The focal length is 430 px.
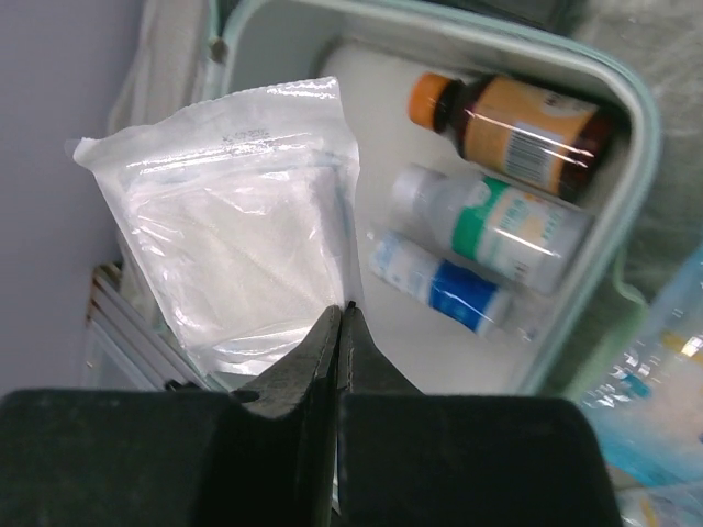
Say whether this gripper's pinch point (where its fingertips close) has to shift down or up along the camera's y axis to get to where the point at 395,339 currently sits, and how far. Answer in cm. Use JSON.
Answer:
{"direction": "down", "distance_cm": 3.6}

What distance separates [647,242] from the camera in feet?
0.713

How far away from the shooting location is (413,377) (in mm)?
297

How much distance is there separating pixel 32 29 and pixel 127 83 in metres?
0.078

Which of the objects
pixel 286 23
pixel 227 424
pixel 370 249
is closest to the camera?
pixel 227 424

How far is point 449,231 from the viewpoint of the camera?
0.221m

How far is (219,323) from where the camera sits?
0.161 m

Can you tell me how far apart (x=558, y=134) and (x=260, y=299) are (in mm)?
142

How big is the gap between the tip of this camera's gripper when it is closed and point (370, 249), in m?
0.148

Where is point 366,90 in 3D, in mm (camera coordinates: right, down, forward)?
(4, -107, 270)

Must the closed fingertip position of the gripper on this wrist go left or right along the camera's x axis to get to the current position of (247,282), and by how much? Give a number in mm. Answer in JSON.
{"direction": "left", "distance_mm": 34}

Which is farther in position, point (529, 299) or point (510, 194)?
point (529, 299)

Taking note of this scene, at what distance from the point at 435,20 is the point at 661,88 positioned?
118 millimetres

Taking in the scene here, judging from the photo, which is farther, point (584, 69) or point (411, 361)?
point (411, 361)

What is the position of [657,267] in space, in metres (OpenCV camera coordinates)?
(0.151, 0.003, 0.217)

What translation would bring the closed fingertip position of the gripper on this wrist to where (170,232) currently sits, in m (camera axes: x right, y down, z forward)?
(-0.061, -0.029, 0.002)

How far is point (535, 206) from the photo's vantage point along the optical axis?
0.202 metres

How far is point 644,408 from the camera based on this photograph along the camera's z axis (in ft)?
0.724

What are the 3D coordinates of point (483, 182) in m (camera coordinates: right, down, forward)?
(0.062, -0.039, 0.216)

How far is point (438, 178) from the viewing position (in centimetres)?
23.2

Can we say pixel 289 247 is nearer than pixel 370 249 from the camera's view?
Yes

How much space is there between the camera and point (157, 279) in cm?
16.2

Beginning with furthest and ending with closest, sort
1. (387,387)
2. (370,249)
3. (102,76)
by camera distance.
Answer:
1. (102,76)
2. (370,249)
3. (387,387)

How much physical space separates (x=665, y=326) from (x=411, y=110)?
16.6 cm

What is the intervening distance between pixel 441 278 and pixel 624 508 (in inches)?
6.26

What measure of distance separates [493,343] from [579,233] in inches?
3.78

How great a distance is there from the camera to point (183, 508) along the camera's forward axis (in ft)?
0.094
